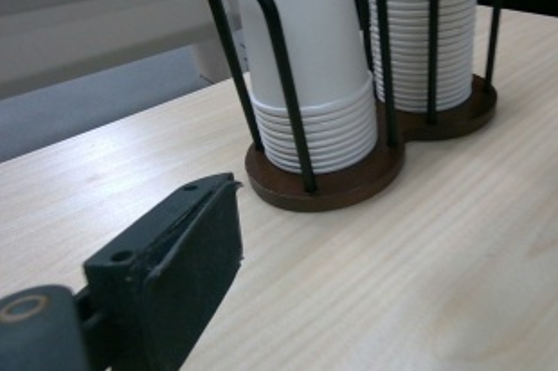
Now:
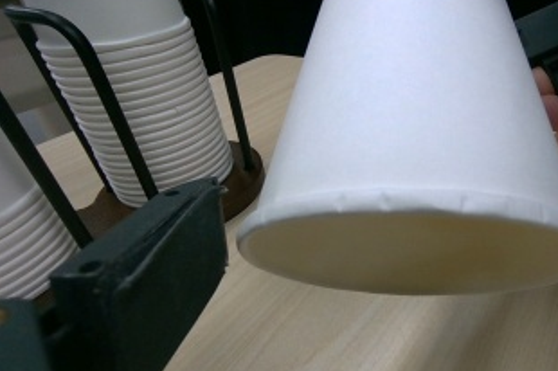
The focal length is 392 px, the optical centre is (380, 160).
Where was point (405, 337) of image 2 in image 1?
out of view
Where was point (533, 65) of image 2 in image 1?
out of view
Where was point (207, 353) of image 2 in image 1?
[502, 218]
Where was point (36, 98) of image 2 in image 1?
[200, 37]
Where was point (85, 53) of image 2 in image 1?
out of view
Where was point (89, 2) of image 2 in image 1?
out of view
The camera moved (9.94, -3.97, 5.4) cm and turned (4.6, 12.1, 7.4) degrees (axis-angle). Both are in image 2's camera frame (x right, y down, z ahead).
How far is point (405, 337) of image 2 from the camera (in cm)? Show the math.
Same point in image 1: out of view, so can't triangulate
Estimated depth ≈ 16.8 cm
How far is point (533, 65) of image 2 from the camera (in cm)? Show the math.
Same point in image 1: out of view, so can't triangulate
Estimated depth ≈ 16.1 cm
